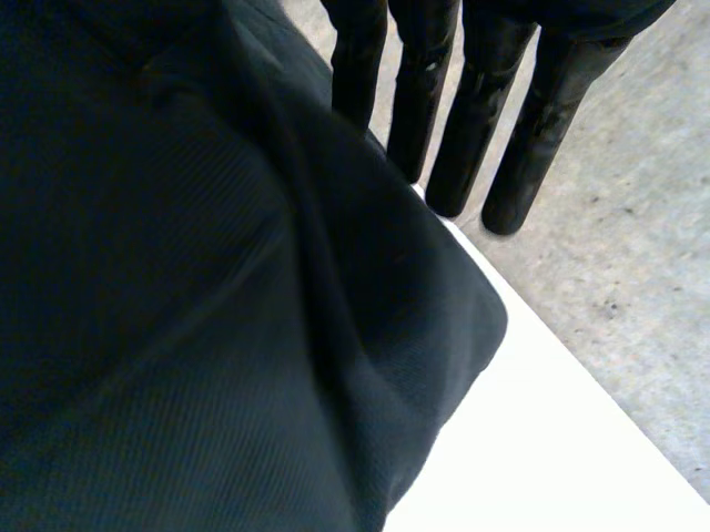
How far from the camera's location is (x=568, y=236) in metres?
0.562

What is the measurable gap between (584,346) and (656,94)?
31.6cm

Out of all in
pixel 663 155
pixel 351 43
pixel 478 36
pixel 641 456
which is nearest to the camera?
pixel 478 36

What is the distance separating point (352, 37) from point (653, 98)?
0.544m

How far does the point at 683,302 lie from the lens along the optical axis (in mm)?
497

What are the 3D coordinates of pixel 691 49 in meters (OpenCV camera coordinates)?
(0.393, -0.246, 0.500)

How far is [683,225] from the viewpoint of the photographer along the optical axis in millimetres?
499

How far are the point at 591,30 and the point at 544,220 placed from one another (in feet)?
1.722

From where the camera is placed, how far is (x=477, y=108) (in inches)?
5.07

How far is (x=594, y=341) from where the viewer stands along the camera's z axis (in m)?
0.543

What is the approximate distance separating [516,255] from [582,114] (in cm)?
19.8

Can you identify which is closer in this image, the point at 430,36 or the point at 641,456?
the point at 430,36

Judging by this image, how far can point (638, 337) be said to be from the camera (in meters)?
0.519

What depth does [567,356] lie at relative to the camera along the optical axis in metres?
0.512

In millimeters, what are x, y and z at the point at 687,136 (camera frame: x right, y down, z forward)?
(388, -145, 500)

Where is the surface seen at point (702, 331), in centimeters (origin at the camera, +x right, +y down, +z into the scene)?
(39.6, 7.8, 48.8)

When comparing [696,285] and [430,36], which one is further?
[696,285]

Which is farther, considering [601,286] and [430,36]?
[601,286]

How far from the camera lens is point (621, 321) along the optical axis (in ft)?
1.731

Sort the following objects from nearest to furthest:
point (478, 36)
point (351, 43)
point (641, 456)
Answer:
point (478, 36) < point (351, 43) < point (641, 456)

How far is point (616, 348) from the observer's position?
530 mm

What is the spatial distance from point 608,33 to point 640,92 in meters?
0.545

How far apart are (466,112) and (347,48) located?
0.042m
